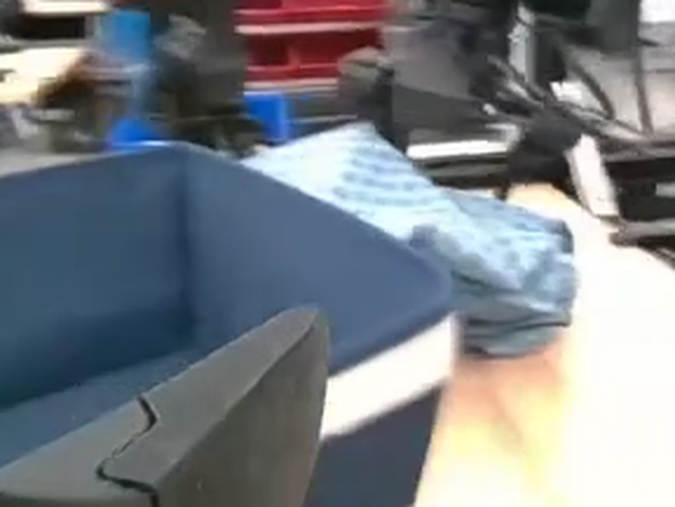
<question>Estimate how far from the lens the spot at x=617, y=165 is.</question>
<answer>About 0.81 metres.</answer>
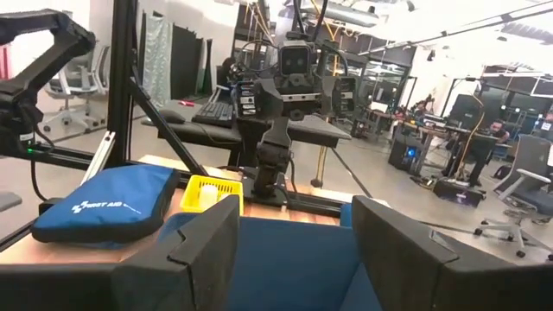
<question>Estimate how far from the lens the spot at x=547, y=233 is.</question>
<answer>About 3.31 metres.</answer>
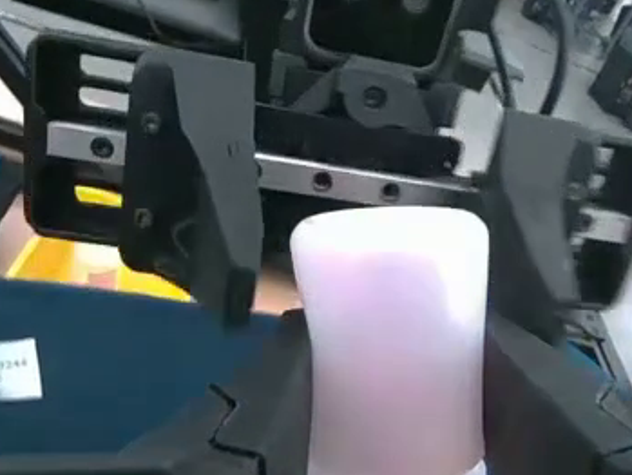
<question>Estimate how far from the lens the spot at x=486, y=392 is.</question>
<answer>About 0.09 metres.</answer>
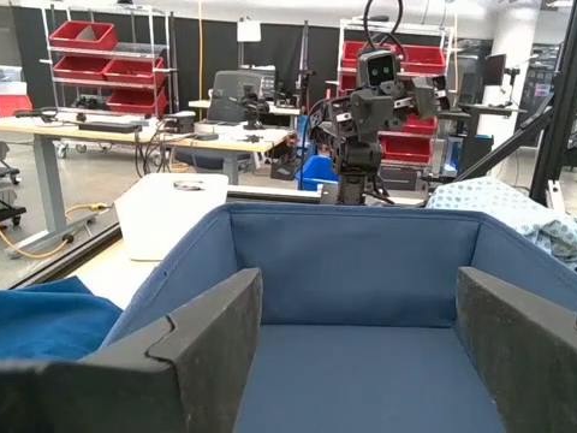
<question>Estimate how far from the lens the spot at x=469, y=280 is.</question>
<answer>About 0.09 metres.</answer>
